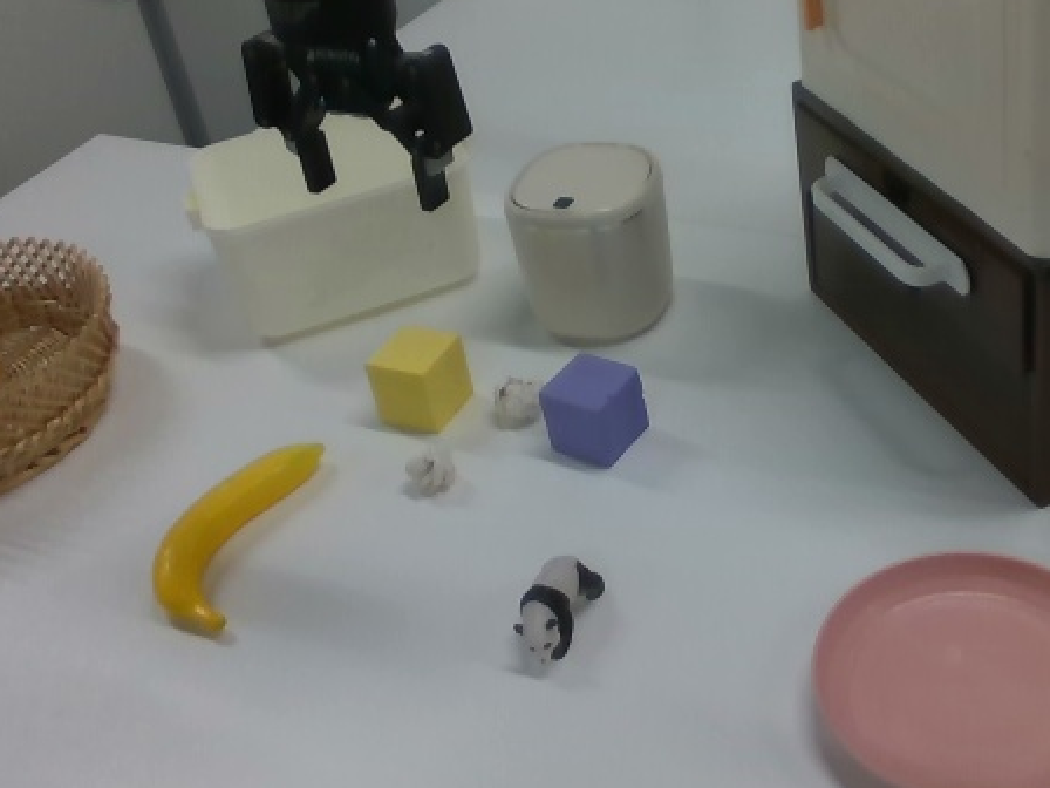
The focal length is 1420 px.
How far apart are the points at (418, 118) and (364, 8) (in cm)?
8.0
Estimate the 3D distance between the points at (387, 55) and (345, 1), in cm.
4.5
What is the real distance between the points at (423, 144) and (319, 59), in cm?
8.1
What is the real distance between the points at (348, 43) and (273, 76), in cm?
9.5
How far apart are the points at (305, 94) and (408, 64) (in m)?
0.086
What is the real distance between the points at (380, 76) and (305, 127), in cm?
8.5
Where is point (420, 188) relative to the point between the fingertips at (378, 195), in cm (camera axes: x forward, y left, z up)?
-3.8, -3.3, 0.2
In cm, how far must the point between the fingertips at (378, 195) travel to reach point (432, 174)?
6.0
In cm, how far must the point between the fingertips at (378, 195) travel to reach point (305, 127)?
6.2
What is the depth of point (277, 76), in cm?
89.8
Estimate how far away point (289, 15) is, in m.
0.816
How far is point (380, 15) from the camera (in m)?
0.831
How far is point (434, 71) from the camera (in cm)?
83.3
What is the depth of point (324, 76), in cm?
86.2
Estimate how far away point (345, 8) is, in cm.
81.4
